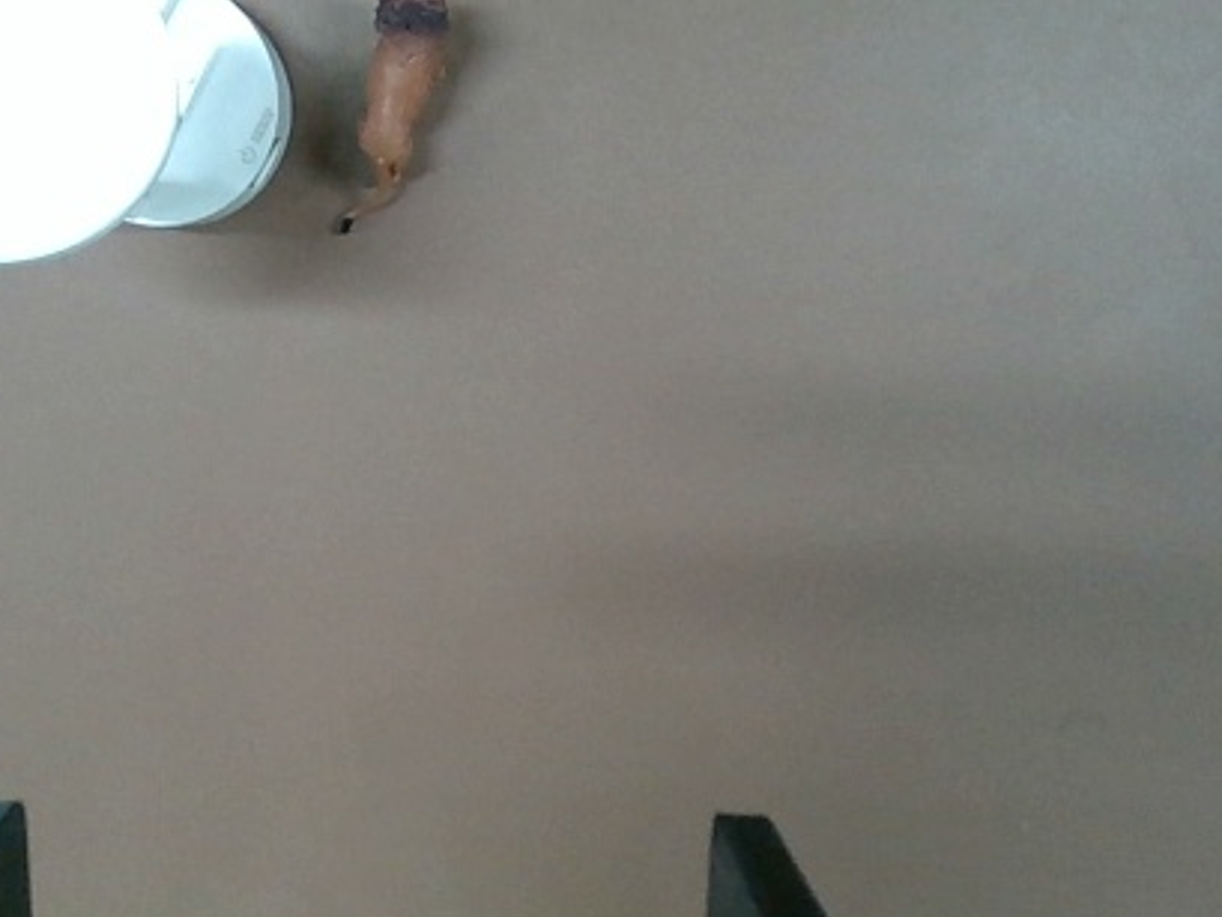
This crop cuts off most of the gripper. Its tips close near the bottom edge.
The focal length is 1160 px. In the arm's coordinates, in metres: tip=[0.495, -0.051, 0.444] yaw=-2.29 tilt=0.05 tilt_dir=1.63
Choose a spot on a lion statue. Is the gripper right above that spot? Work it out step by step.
Lion statue: at (407, 79)
Going straight down, the gripper lands at: (456, 453)
Offset right in the image ≈ -0.017 m
Offset up in the image ≈ 0.180 m
Image right, in the arm's axes = (cos(yaw), sin(yaw)) = (cos(-2.29), sin(-2.29)) = (-0.659, -0.752)
Image up, in the arm's axes = (-sin(yaw), cos(yaw)) = (0.752, -0.659)
Move = offset right * image right + offset up * image up = -0.017 * (-0.659, -0.752) + 0.180 * (0.752, -0.659) = (0.147, -0.106) m
Goal = tip + move = (0.495, -0.051) + (0.147, -0.106) = (0.642, -0.157) m
Distance to move = sqrt(0.147^2 + (-0.106)^2) = 0.181 m
Lined up (within 0.02 m)? 0.181 >= 0.02, so no
